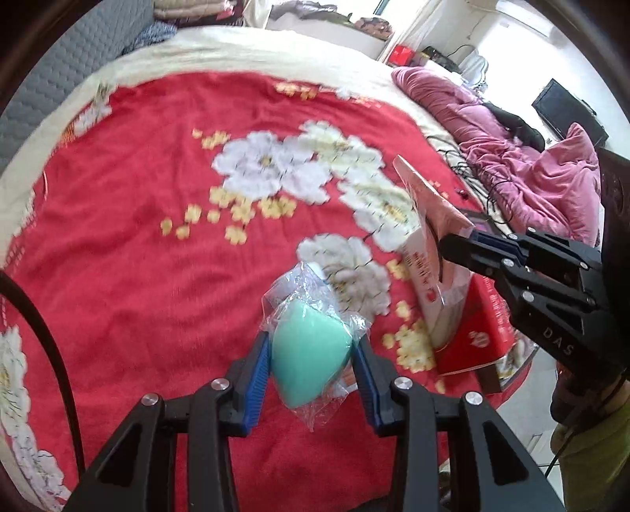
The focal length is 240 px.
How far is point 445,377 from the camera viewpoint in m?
0.238

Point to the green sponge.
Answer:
[311, 355]

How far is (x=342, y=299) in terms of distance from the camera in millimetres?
240

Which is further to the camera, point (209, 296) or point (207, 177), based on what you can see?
point (207, 177)

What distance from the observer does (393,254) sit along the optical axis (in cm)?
28.9

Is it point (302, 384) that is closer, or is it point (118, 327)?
point (302, 384)

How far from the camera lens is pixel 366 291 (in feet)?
0.830

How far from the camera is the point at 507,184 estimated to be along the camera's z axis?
52.1 cm

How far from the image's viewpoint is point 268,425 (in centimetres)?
16.2

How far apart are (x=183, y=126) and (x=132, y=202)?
0.167 metres

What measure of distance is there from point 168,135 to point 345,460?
0.449m

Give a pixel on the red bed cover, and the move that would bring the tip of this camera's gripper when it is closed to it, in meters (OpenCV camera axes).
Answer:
(138,256), offset (-0.166, -0.053, 0.057)

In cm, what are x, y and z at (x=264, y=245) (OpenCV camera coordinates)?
(-4.8, -3.0, 23.6)

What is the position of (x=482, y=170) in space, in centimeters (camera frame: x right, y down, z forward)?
(54.9, -34.0, 58.7)

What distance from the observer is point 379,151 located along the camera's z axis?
0.411 meters

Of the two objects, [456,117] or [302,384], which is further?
[456,117]

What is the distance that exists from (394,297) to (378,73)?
126.2 cm

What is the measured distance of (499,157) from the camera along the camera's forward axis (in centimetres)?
55.7

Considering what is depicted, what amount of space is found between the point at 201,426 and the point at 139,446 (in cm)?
2.2
